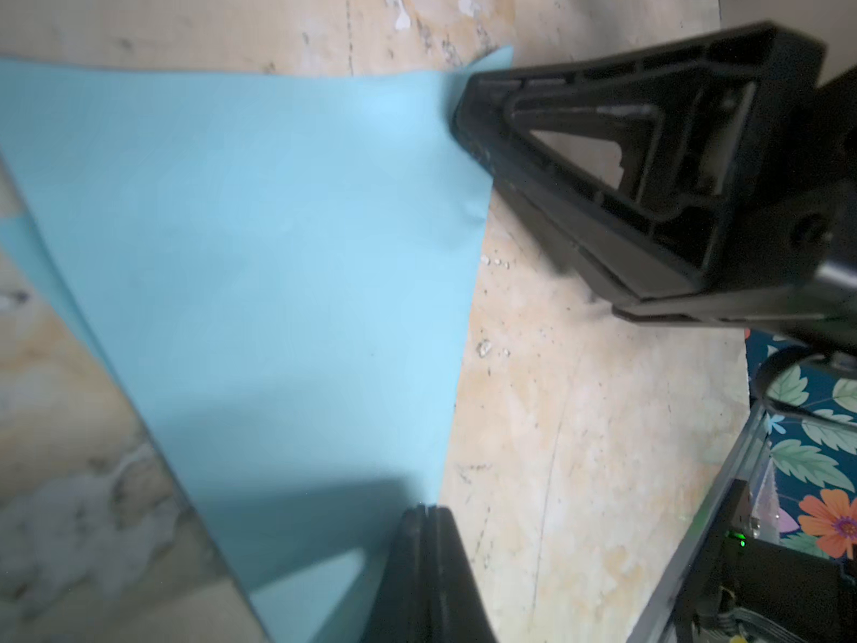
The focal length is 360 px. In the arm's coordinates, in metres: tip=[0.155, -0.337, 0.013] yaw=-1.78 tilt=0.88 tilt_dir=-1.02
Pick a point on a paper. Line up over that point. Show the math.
Paper: at (260, 217)
Going straight down, the gripper lands at: (416, 515)
Gap right in the picture ≈ -0.044 m
Gap up in the picture ≈ 0.068 m
Picture right, in the arm's axes = (cos(yaw), sin(yaw)) = (cos(-1.78), sin(-1.78)) = (-0.208, -0.978)
Picture up, in the arm's axes = (-sin(yaw), cos(yaw)) = (0.978, -0.208)
Move = gap right · picture right + gap up · picture up = -0.044 · (-0.208, -0.978) + 0.068 · (0.978, -0.208) = (0.076, 0.029) m
New position = tip + move = (0.155, -0.337) + (0.076, 0.029) = (0.231, -0.308) m
Length of the move = √(0.076² + 0.029²) = 0.081 m
Lined up already (within 0.02 m)? 0.081 ≥ 0.02, so no
